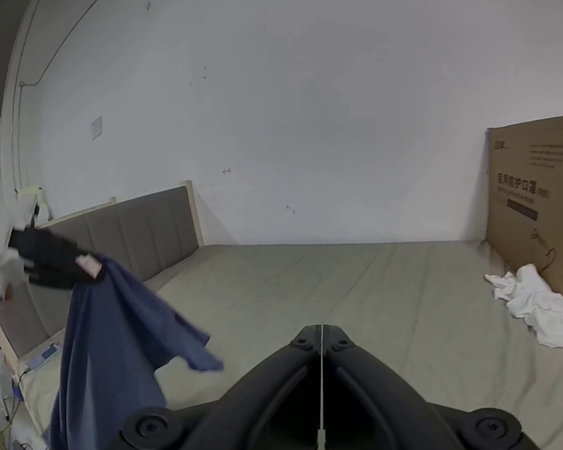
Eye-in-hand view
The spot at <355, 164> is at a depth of 1.007 m.
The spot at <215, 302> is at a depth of 0.745 m.
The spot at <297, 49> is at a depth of 0.952 m.
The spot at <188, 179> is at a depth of 1.382 m.
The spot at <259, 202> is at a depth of 1.242 m.
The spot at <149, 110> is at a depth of 1.383 m.
